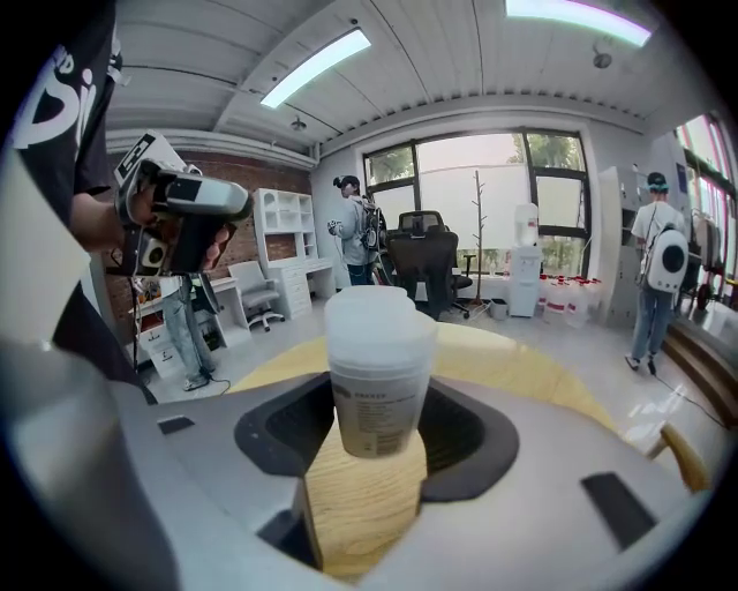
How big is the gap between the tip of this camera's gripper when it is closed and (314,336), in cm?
194.8

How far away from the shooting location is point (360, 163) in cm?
270.2

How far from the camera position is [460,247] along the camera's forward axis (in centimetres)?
249.4

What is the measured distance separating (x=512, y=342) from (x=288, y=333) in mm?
2172

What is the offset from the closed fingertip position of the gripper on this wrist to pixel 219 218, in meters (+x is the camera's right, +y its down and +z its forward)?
(-0.137, -0.119, 0.018)

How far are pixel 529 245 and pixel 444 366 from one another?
2.141 meters

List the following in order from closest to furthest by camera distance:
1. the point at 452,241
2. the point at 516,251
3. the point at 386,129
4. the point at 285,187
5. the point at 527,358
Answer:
the point at 527,358, the point at 452,241, the point at 516,251, the point at 386,129, the point at 285,187

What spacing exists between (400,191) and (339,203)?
1.143 metres

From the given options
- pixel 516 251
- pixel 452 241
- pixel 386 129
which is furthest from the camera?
pixel 386 129

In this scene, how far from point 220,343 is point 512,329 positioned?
3.386 m

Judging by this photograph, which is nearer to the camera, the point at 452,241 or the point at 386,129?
the point at 452,241

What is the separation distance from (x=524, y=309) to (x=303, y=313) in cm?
300.2

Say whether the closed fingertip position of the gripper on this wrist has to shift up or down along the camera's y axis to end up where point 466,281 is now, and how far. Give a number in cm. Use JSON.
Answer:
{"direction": "up", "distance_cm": 14.1}

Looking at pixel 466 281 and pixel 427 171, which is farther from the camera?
pixel 427 171

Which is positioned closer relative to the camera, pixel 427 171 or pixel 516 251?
pixel 516 251

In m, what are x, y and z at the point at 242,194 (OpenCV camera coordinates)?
(-0.114, -0.082, 0.118)

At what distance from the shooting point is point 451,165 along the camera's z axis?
219.7 centimetres

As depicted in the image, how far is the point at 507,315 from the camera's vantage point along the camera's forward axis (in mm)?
1845

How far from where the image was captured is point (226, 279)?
5.421 feet

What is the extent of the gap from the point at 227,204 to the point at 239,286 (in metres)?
2.479

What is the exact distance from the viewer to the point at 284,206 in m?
2.522

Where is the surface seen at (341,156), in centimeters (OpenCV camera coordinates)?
(-59.2, -243.7, 271.4)

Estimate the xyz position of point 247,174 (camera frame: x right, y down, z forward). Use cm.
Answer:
(-196.2, -176.7, 204.6)

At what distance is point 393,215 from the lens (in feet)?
9.394

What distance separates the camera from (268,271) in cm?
235.6

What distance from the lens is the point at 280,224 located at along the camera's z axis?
2.471 m

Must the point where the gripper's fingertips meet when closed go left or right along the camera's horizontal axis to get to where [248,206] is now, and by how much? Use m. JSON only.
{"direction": "left", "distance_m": 0.106}
